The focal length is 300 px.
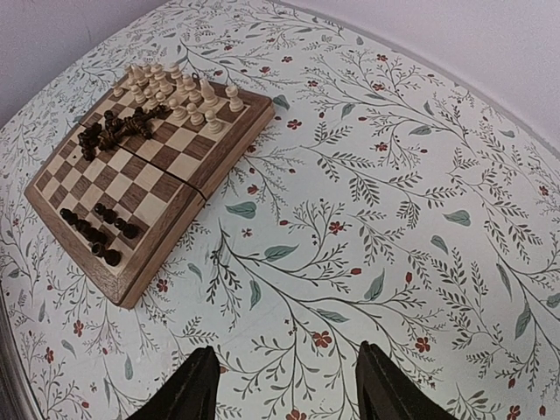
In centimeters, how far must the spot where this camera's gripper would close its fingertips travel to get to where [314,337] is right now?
16.0

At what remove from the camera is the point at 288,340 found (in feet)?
0.792

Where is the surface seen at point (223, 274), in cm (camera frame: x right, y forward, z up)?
(-5.5, 27.7, -6.3)

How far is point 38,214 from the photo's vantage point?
12.45 inches

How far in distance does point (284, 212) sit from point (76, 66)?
65.6 centimetres

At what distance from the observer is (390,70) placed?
1.257ft

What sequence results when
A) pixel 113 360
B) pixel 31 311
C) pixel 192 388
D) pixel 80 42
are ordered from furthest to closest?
1. pixel 80 42
2. pixel 31 311
3. pixel 113 360
4. pixel 192 388

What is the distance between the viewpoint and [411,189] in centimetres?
29.3

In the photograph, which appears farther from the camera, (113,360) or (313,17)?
(313,17)

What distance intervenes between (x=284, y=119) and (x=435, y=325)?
0.283m

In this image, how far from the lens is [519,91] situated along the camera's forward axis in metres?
0.306

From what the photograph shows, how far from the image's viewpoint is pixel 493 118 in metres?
0.325

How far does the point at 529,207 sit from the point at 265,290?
12.22 inches

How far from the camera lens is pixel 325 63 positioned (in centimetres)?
40.4

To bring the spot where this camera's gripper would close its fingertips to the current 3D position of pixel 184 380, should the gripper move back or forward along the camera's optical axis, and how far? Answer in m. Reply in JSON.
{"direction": "back", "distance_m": 0.023}

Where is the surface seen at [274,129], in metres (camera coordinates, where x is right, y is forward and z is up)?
(-0.008, 0.352, 0.095)

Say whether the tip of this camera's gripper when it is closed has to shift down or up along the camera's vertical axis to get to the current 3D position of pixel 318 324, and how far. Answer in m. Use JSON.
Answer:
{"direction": "down", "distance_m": 0.048}

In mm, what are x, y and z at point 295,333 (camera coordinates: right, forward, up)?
(12, 243, -109)

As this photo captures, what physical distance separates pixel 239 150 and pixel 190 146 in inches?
2.22

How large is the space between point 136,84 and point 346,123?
29.2 centimetres

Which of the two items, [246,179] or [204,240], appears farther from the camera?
[246,179]

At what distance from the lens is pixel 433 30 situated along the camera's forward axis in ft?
1.162

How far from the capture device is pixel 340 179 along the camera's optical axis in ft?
1.011

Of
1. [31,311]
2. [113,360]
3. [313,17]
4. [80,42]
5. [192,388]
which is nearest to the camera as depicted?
[192,388]

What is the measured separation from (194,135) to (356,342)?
0.277 meters

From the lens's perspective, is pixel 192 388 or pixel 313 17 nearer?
pixel 192 388

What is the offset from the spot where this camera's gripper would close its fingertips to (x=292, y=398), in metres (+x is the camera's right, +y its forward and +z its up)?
(0.008, 0.124, -0.108)
